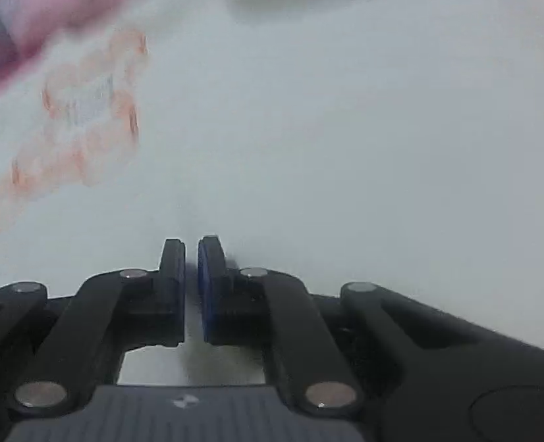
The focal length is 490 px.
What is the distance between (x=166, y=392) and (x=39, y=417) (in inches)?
0.68

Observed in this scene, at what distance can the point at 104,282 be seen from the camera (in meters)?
0.09

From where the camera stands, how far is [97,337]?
0.07 metres

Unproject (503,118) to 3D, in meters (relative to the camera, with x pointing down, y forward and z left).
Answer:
(-0.033, 0.158, -0.083)

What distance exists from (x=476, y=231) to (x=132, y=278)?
0.10 meters

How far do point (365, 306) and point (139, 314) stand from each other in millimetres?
43

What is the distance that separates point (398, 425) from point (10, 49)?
0.67m

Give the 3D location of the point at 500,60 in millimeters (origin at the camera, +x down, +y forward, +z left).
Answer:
(-59, 172, -93)

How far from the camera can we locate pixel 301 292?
96 millimetres

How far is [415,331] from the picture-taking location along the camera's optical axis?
85 millimetres

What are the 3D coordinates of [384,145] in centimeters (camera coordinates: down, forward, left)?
(-2.7, 17.7, -4.2)

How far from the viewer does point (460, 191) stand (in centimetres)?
15.1

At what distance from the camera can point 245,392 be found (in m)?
0.06

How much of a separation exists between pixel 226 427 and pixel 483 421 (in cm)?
3.3

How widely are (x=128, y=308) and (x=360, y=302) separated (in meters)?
0.04

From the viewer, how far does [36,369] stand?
0.204 ft

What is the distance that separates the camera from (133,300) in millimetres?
95

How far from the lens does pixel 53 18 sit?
0.53m
